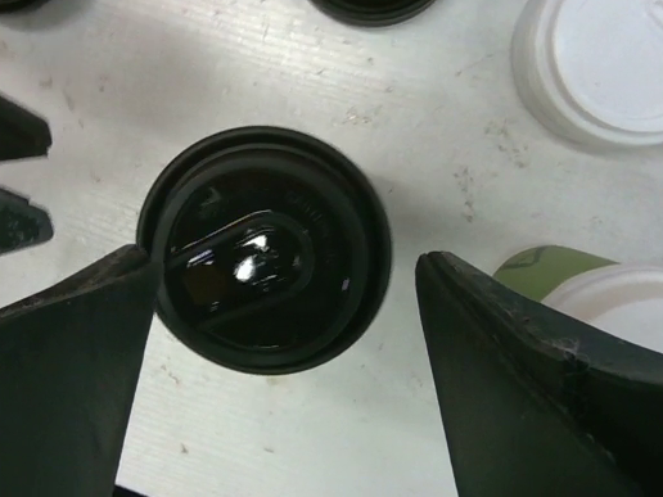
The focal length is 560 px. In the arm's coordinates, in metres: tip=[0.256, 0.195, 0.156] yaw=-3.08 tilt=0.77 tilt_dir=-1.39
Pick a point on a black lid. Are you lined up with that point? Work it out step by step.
Black lid: pixel (264, 230)
Going straight down, the gripper lands at: (296, 234)
Error right in the picture ≈ -0.010 m
Error up in the picture ≈ 0.002 m
Picture right, in the arm's axes = (cos(yaw), sin(yaw)) = (cos(-3.08), sin(-3.08)) = (-0.998, -0.062)
Picture up, in the arm's axes = (-sin(yaw), cos(yaw)) = (0.062, -0.998)
Move = error right × picture right + error up × picture up = -0.010 × (-0.998, -0.062) + 0.002 × (0.062, -0.998) = (0.010, -0.001) m
New position = tip + move = (0.256, 0.195) + (0.010, -0.001) = (0.266, 0.194) m
Length of the move = √(0.010² + (-0.001)²) = 0.010 m
Lined up (within 0.02 m)? 0.010 < 0.02, so yes
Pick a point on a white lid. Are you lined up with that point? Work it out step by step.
White lid: pixel (653, 305)
Going straight down, the gripper lands at: (296, 234)
Error right in the picture ≈ 0.113 m
Error up in the picture ≈ -0.020 m
Picture right, in the arm's axes = (cos(yaw), sin(yaw)) = (cos(-3.08), sin(-3.08)) = (-0.998, -0.062)
Picture up, in the arm's axes = (-sin(yaw), cos(yaw)) = (0.062, -0.998)
Move = error right × picture right + error up × picture up = 0.113 × (-0.998, -0.062) + (-0.020) × (0.062, -0.998) = (-0.114, 0.013) m
New position = tip + move = (0.256, 0.195) + (-0.114, 0.013) = (0.142, 0.208) m
Length of the move = √((-0.114)² + 0.013²) = 0.115 m
Lined up (within 0.02 m)? 0.115 ≥ 0.02, so no
